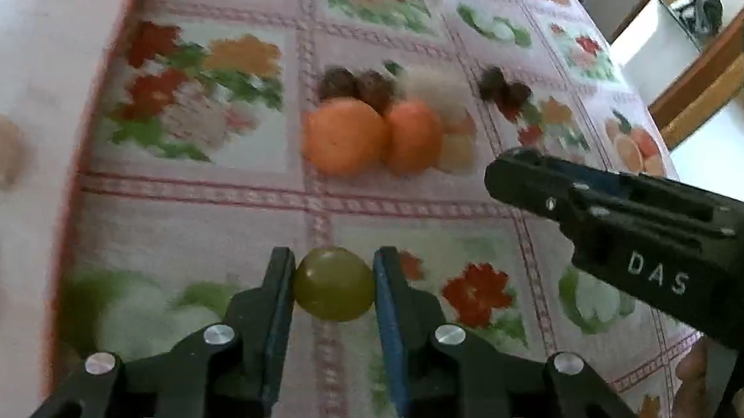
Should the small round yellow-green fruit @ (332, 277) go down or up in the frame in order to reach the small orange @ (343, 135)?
up

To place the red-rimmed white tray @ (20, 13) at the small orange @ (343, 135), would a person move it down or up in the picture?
down

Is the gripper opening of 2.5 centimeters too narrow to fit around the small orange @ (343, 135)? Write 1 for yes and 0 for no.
1

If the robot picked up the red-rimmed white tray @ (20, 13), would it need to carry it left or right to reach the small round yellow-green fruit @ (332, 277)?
right

